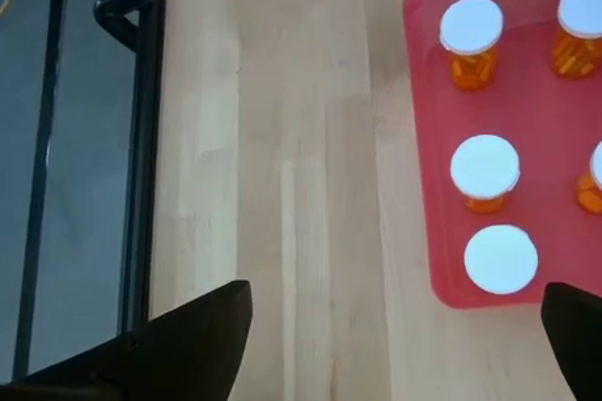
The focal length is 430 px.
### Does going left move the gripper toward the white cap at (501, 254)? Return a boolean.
false

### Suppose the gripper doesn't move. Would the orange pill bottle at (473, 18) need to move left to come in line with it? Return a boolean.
true

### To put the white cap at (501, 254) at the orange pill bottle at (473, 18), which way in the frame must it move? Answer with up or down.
up

